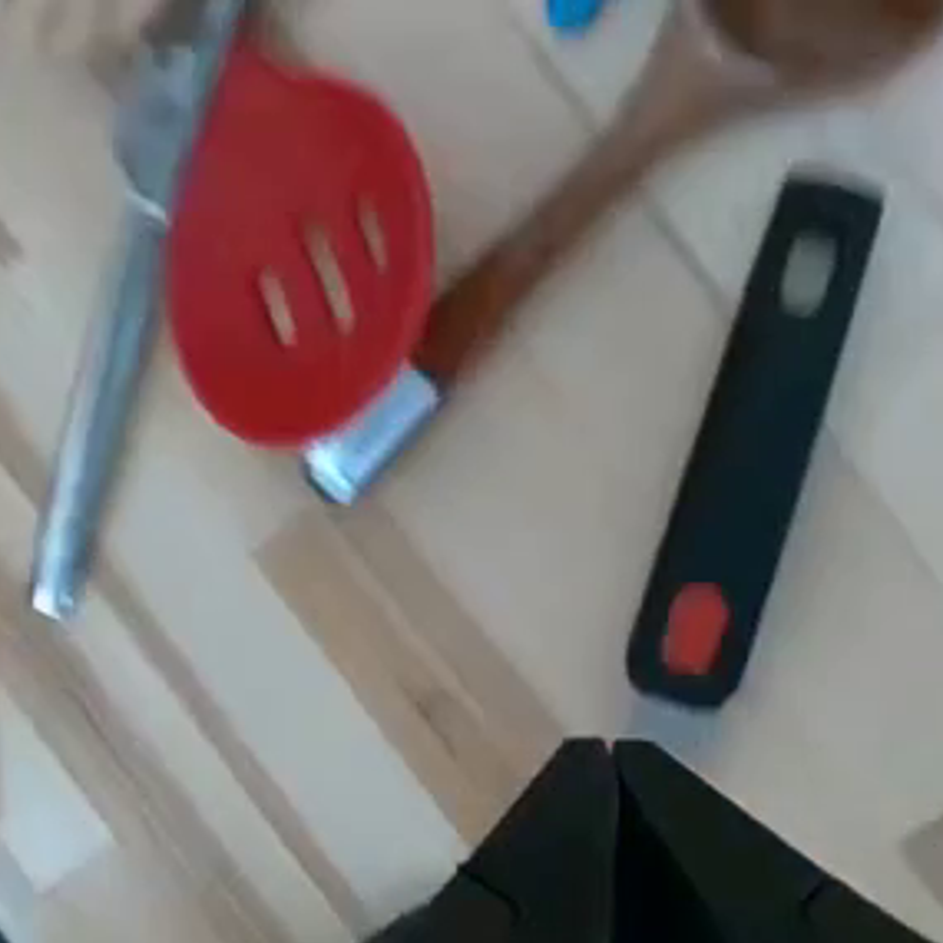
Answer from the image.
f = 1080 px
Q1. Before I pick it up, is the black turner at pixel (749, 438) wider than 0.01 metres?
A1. yep

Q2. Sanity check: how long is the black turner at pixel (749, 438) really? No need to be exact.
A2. 0.12 metres

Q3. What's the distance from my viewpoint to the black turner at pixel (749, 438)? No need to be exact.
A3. 0.23 metres

